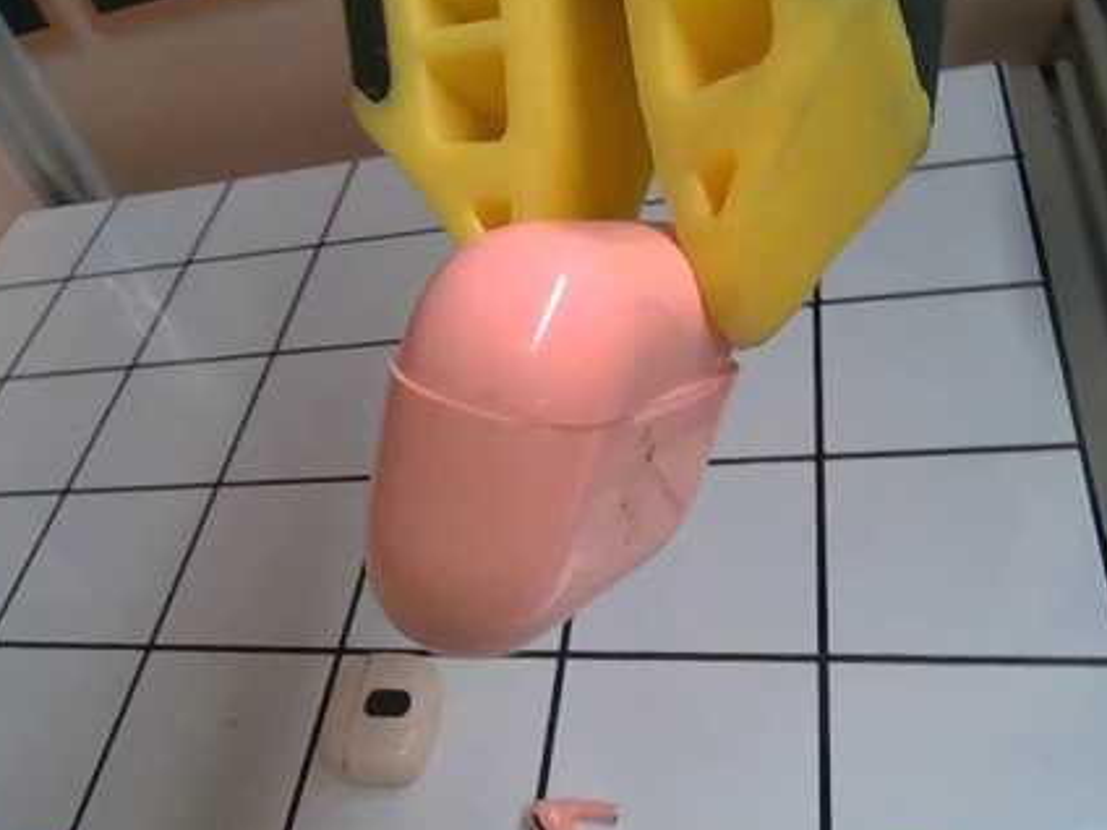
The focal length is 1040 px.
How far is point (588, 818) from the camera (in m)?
0.372
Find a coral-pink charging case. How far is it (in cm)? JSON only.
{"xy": [562, 374], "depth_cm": 8.9}
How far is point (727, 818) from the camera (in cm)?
35.8
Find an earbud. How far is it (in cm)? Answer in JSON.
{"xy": [552, 818], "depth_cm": 36.3}
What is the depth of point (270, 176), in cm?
73.7
